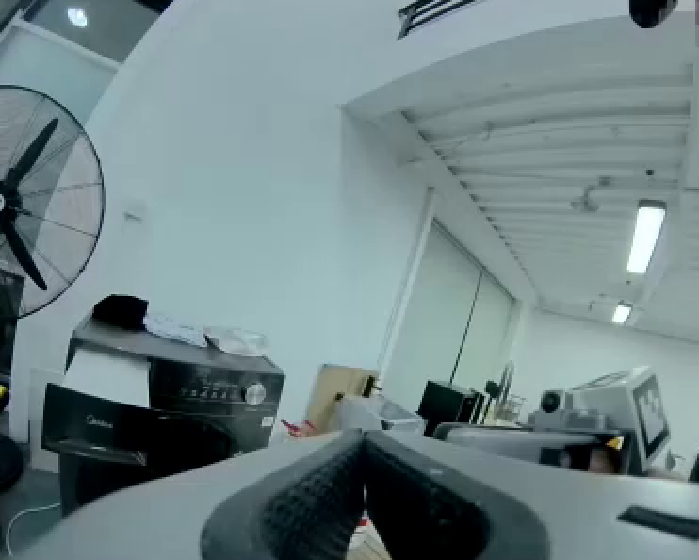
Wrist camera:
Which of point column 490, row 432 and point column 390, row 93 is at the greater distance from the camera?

point column 390, row 93

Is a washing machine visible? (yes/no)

yes

